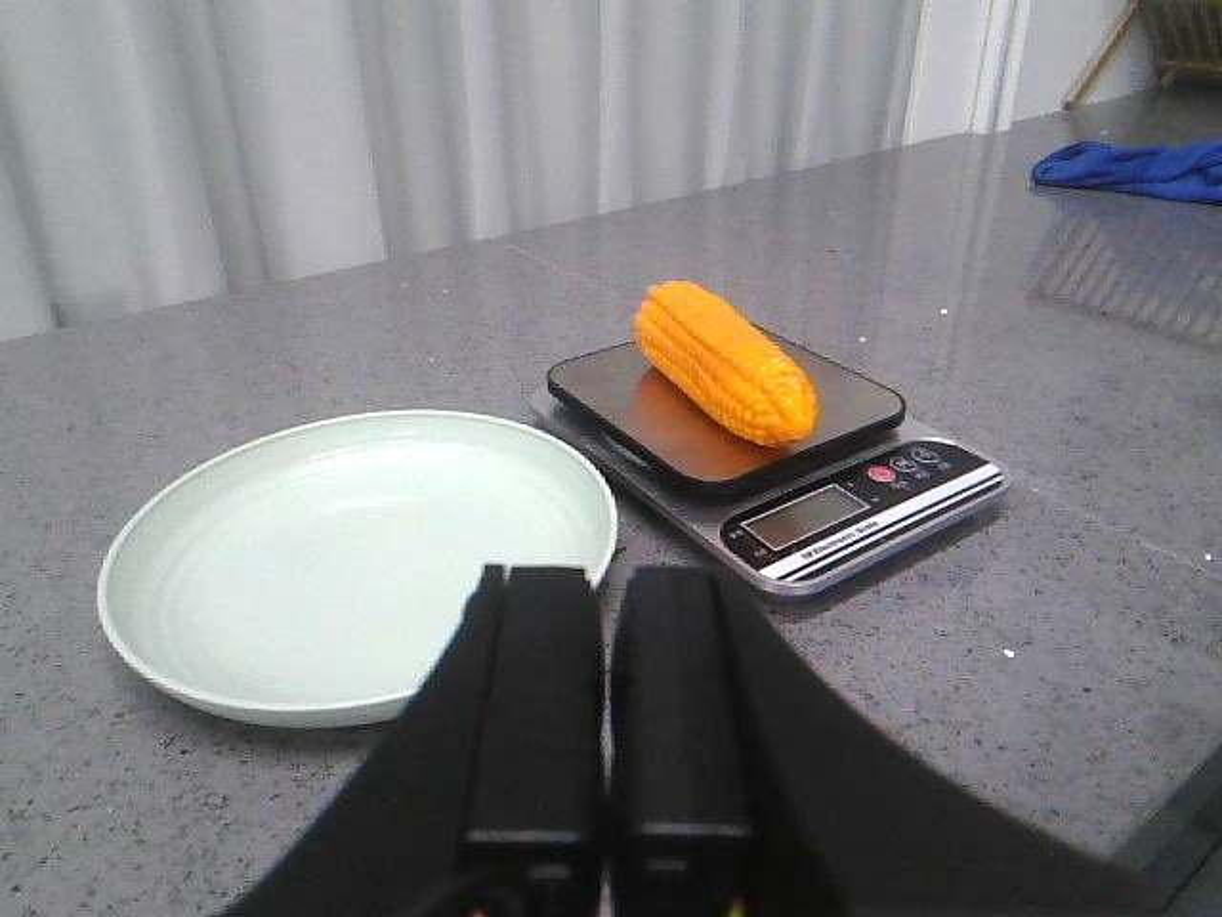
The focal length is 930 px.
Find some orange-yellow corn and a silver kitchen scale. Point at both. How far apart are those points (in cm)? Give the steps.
Orange-yellow corn: pixel (722, 360), depth ≈ 43.2 cm
Silver kitchen scale: pixel (820, 514), depth ≈ 39.8 cm
Gap in the image plane ≈ 7.7 cm
Depth gap = 43.2 - 39.8 = 3.4 cm
Straight-line distance = sqrt(gap in the image plane^2 + depth gap^2) = sqrt(7.7^2 + 3.4^2) = 8.4 cm
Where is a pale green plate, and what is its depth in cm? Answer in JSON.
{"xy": [230, 556], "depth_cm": 39.9}
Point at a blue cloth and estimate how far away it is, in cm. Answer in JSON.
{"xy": [1138, 169], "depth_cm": 93.0}
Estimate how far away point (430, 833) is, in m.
0.07
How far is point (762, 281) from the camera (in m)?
0.69
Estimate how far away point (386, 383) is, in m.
0.56
